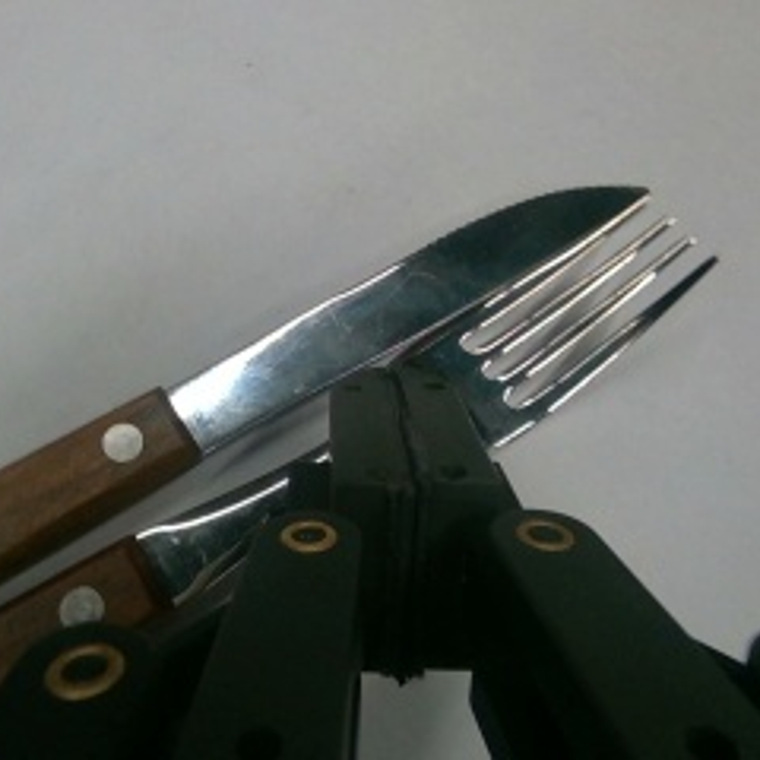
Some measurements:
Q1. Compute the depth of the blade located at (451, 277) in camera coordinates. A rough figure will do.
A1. 11 cm

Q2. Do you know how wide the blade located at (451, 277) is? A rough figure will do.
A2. 1 cm

